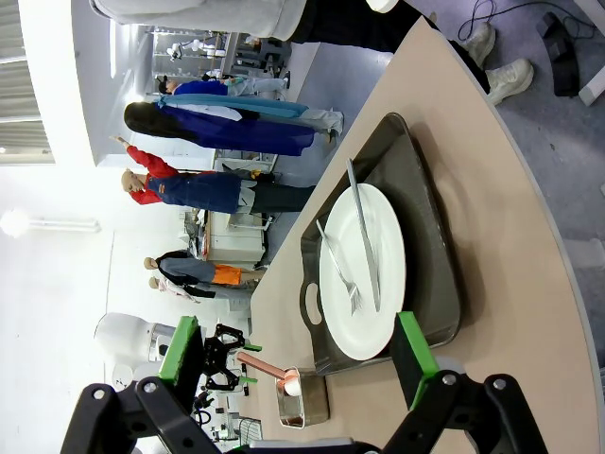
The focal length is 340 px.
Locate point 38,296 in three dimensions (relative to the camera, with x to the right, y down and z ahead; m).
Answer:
(-3.947, 0.947, 3.963)

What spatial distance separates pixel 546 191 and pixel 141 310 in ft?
16.46

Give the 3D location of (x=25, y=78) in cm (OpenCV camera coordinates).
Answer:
(-322.6, -179.2, 271.6)

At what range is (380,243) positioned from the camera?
45.2 centimetres

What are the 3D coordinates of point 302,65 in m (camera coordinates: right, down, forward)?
(-0.017, -1.788, 3.388)

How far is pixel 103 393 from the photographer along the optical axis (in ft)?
0.26

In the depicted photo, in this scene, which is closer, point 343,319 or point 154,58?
point 343,319

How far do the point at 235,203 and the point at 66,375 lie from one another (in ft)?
12.32

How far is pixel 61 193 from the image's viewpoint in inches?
170.78

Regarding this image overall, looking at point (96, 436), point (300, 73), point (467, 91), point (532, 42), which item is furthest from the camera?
point (300, 73)

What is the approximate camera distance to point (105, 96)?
3.66 m

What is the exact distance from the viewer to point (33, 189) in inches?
160.98

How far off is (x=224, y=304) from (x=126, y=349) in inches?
183.25

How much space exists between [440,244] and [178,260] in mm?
4306

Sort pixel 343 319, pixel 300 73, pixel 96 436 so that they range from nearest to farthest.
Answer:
1. pixel 96 436
2. pixel 343 319
3. pixel 300 73

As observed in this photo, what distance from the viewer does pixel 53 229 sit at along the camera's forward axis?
14.670ft

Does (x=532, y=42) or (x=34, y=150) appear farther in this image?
(x=34, y=150)

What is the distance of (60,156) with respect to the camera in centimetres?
392.6

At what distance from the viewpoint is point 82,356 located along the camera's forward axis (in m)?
3.92

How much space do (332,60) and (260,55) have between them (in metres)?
1.47

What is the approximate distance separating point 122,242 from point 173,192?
3172mm

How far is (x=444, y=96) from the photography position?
35.7 cm
